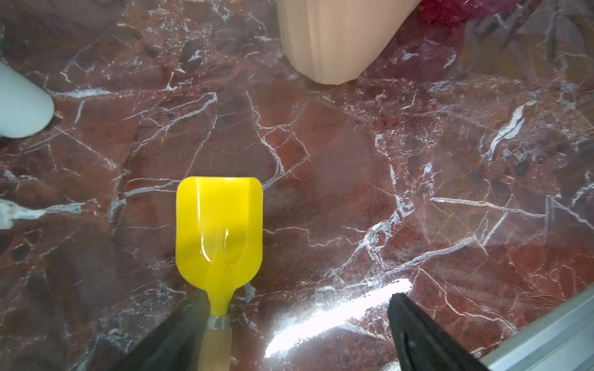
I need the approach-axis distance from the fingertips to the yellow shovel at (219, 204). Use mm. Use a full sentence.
Looking down the gripper's axis, the fingertips are behind the yellow shovel at (219, 204) by 82 millimeters.
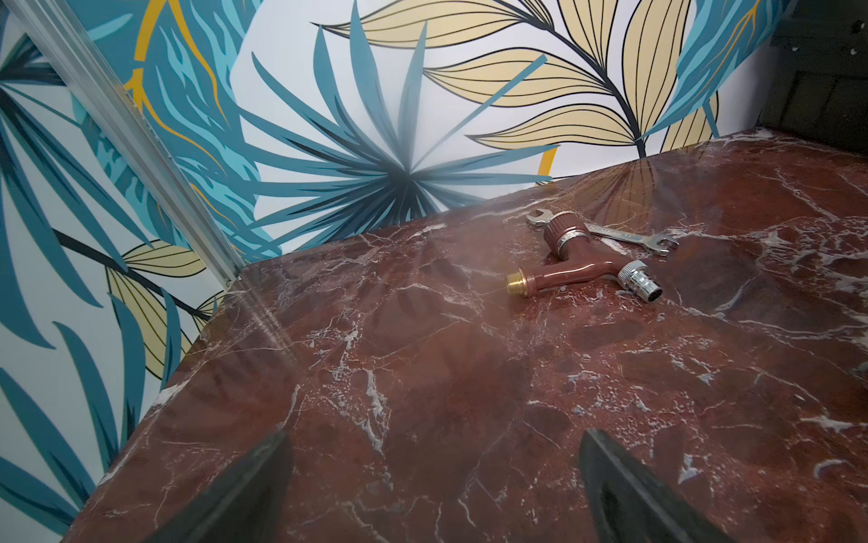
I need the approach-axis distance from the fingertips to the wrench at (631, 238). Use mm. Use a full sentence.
Looking down the gripper's axis, the fingertips are behind the wrench at (631, 238) by 219 millimeters.
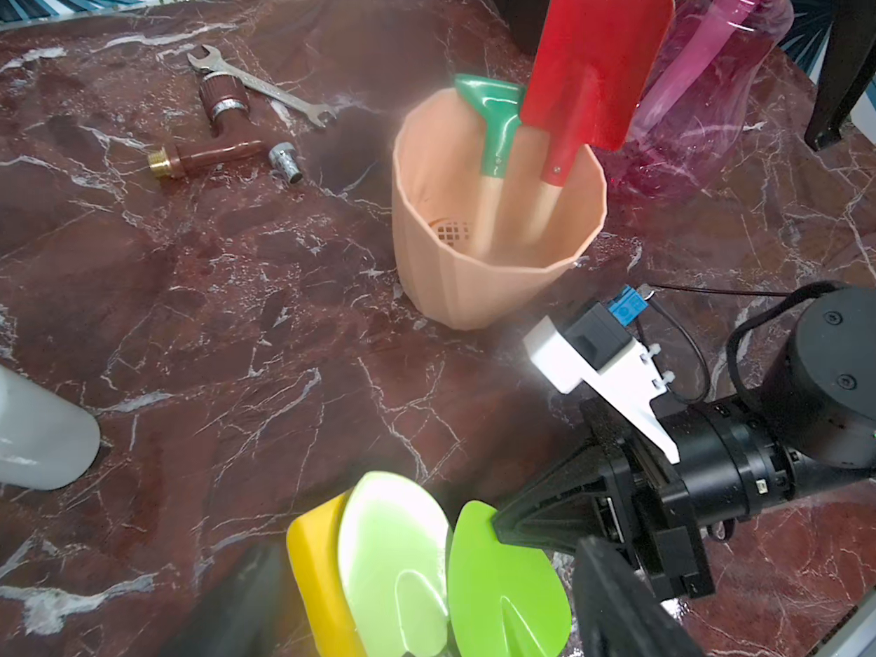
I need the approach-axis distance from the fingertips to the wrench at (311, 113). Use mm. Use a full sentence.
Looking down the gripper's axis, the fingertips are behind the wrench at (311, 113) by 402 millimeters.
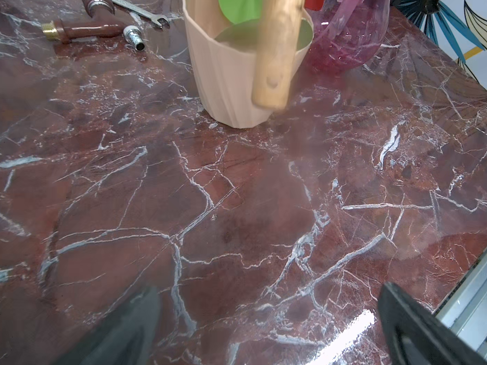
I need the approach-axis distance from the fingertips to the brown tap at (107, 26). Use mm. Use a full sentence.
Looking down the gripper's axis, the fingertips are behind the brown tap at (107, 26) by 312 millimeters.
